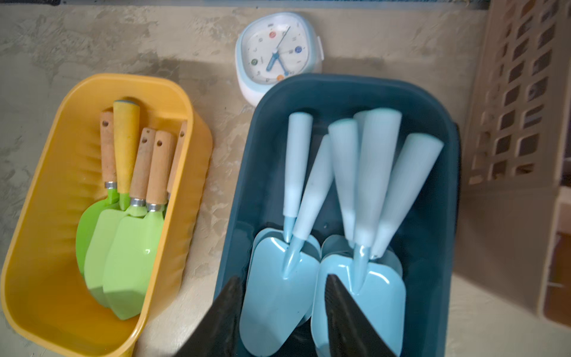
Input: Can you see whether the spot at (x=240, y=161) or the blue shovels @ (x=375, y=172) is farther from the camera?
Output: spot at (x=240, y=161)
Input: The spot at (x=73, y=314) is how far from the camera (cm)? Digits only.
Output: 20.6
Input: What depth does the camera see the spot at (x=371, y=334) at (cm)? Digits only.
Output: 6.6
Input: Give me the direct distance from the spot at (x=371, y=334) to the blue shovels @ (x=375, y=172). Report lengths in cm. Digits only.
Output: 11.6
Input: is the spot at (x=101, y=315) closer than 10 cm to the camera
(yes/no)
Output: No.
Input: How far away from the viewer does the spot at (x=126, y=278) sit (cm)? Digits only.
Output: 22.0
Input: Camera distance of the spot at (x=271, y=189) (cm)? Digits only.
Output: 22.9
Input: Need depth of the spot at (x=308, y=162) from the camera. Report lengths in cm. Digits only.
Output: 22.8
